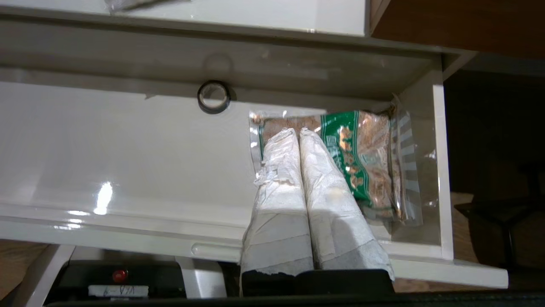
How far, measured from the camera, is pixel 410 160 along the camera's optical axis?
1.428 ft

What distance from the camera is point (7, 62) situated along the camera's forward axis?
528 mm

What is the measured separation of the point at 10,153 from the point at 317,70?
23.35 inches

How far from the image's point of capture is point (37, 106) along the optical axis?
1.757 ft

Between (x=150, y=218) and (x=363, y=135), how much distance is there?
40.5 cm

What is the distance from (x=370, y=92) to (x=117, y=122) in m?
0.49

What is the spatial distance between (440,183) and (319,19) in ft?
0.90

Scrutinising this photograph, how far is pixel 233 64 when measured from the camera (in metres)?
0.46

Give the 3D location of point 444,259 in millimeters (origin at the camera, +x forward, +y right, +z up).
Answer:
(322, 204, -124)

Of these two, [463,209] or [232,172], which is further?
[463,209]

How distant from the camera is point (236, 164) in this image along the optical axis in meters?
0.51

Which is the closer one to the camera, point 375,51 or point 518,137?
point 375,51

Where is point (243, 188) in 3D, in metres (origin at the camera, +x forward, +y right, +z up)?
(0.502, -0.056, -0.061)

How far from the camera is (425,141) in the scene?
1.333ft

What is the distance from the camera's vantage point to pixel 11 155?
512mm

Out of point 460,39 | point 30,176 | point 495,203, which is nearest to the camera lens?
point 460,39

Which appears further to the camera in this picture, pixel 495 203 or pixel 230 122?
pixel 495 203

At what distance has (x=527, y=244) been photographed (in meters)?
0.90

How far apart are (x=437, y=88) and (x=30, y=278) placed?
882mm

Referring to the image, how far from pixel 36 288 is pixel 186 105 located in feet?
1.69

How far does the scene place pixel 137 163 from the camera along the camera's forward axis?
0.51 metres

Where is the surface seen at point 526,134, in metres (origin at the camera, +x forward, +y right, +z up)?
(0.985, 0.926, 0.078)

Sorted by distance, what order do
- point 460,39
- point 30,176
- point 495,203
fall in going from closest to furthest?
point 460,39
point 30,176
point 495,203
